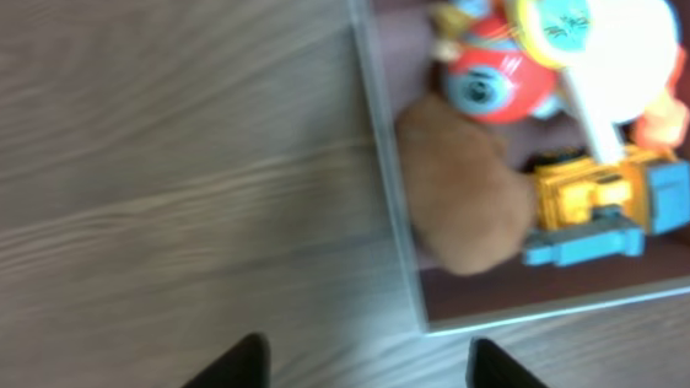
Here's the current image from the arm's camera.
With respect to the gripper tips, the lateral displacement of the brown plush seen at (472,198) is 5.3 cm to the right.
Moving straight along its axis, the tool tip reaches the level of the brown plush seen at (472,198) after 12.2 cm.
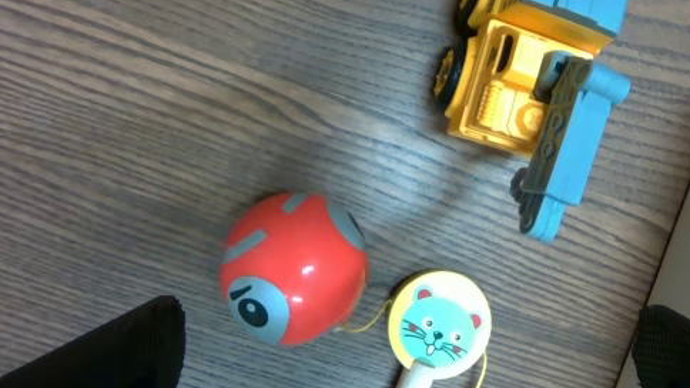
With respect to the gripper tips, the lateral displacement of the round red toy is 4.1 cm to the left.
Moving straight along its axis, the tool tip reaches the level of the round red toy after 5.7 cm.
